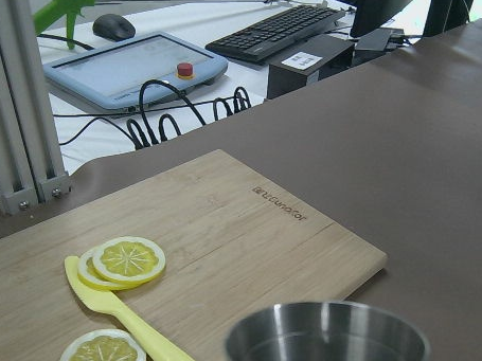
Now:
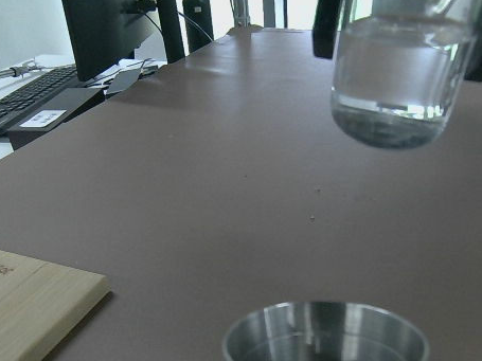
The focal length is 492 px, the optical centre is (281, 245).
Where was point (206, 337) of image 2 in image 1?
[471, 347]
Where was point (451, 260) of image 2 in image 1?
out of view
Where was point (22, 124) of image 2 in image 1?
[283, 61]
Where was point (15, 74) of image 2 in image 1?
[266, 1]
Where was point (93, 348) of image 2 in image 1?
hidden
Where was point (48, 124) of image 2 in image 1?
[306, 68]
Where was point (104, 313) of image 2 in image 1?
[378, 287]
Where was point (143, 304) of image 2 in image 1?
[412, 291]
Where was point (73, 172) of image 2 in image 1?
[342, 132]
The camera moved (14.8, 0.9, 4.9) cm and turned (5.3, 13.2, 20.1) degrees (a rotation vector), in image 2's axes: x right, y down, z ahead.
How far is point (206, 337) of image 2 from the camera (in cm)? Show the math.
Same point in image 1: (471, 347)
Lens distortion: small
Without the rotation = (471, 347) rotated by (-5.3, -13.2, -20.1) degrees = (383, 337)
Parallax in x = 383 - 206 = 177 px
Pixels from centre = 383 - 281 = 102 px
Depth = (focal length * move right - pixels from centre * move ahead) / parallax = (492 * 14.8 - 102 * 4.9) / 177 = (7281.6 - 499.8) / 177 = 6781.8 / 177 = 38.3 cm
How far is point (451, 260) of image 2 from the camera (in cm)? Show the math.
Same point in image 1: out of view, so can't triangulate
Estimated depth: about 44.9 cm
